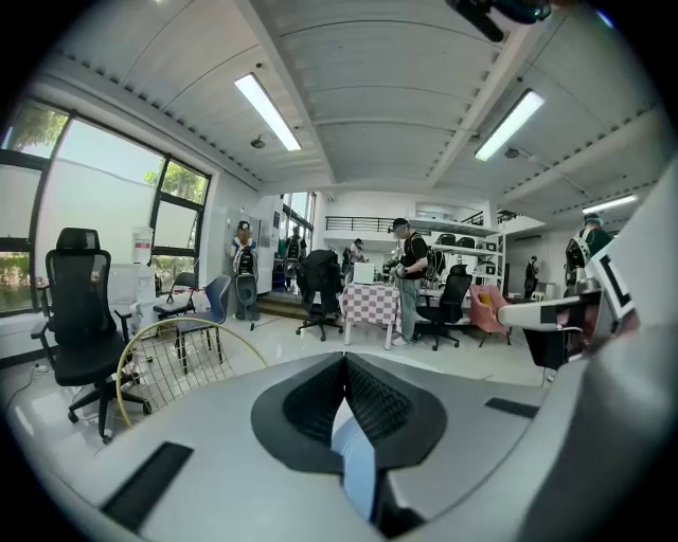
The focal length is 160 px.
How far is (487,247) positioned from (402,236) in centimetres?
173.6

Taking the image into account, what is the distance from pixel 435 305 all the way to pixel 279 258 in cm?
352.6

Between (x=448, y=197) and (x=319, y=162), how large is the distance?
250.6 cm

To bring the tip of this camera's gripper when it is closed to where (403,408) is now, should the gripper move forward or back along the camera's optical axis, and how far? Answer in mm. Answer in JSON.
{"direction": "back", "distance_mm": 44}

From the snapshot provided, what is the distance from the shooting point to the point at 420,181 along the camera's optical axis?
2.58 metres

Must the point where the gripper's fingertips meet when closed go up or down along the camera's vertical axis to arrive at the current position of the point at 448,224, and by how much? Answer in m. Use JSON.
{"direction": "up", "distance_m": 0.820}

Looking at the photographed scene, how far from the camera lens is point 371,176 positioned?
8.995 ft

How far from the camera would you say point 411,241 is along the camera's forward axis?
170.2 centimetres

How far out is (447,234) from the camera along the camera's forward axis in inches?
91.62

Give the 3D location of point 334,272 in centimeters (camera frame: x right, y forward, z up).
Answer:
(-7.1, 185.7, 0.5)

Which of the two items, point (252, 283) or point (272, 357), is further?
point (252, 283)

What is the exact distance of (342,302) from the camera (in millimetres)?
1785

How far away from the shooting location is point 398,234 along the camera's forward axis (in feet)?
5.95

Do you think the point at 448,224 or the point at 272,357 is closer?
the point at 272,357

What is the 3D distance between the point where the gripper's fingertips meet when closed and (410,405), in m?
0.06

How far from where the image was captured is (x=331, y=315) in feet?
8.03

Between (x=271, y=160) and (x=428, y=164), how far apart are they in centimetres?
269.7

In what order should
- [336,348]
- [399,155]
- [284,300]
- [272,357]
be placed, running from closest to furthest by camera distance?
[272,357] → [336,348] → [399,155] → [284,300]

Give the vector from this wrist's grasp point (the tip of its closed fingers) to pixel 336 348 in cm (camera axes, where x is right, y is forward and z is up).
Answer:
(-5.3, 159.2, -80.5)

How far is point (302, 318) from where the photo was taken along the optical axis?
8.261ft

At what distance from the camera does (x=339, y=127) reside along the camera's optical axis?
164.9cm

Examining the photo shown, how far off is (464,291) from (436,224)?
118.1 cm

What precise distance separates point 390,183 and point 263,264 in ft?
9.55

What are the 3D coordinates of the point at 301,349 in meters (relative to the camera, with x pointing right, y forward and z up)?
(-0.424, 1.616, -0.840)

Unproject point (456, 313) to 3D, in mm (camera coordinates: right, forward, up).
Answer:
(1396, 1651, -494)

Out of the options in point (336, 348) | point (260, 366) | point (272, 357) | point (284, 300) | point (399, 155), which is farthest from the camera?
point (284, 300)

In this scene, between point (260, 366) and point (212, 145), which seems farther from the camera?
point (212, 145)
